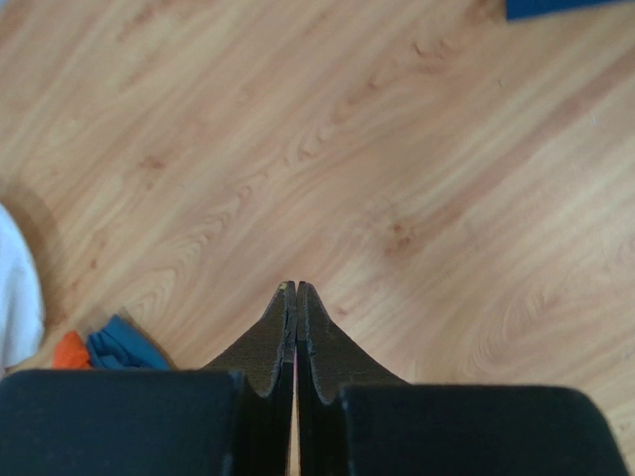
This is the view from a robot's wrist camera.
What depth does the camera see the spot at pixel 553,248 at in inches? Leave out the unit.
11.9

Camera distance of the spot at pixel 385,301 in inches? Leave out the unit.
13.1

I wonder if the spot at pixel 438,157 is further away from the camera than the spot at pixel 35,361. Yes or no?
No.

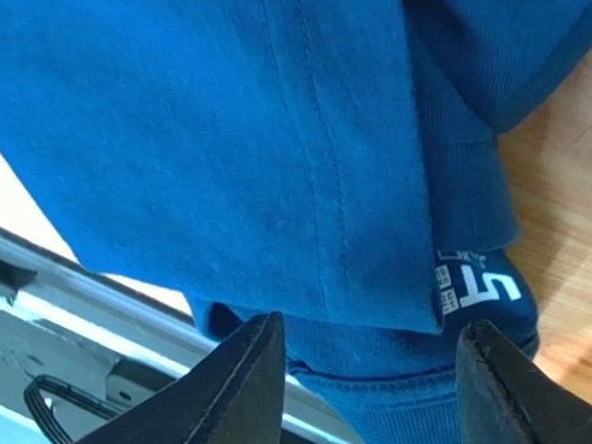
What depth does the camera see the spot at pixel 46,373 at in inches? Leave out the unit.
15.0

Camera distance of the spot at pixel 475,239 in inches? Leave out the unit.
6.2

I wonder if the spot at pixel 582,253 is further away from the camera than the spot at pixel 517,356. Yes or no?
Yes.

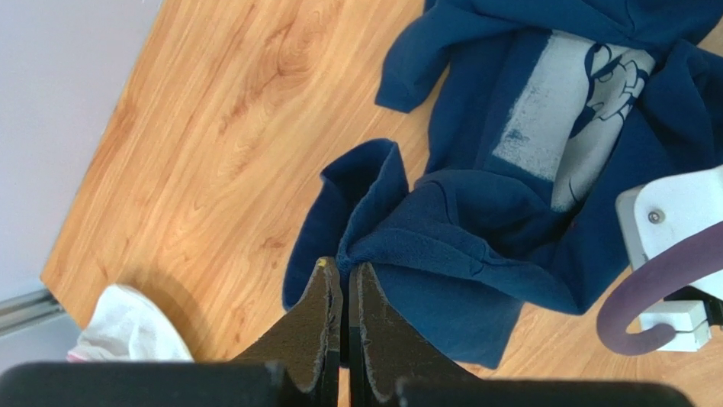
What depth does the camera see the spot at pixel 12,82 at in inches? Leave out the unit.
16.6

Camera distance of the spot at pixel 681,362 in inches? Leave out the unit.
13.6

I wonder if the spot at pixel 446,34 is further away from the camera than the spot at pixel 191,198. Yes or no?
No.

